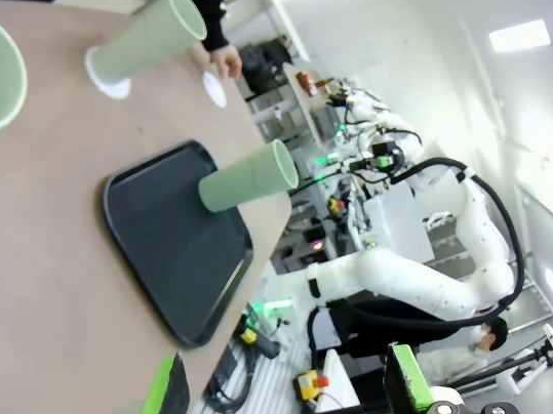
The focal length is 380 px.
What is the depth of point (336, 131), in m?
2.35
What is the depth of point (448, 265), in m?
4.51
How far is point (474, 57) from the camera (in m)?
3.31
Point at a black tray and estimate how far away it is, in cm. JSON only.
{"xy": [188, 254], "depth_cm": 56.5}
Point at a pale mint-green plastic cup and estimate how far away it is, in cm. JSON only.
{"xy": [267, 172], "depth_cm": 59.3}
